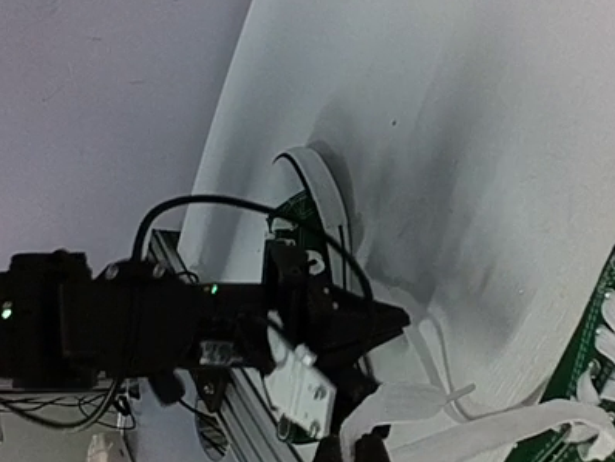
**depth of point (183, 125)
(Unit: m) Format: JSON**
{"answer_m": 0.717}

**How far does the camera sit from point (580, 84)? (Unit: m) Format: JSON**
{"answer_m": 0.281}

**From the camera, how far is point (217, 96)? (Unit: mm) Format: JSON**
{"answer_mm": 716}

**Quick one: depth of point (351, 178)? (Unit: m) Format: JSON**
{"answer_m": 0.461}

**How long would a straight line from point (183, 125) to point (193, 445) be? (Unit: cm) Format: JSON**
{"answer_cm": 44.4}

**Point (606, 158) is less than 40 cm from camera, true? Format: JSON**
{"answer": true}

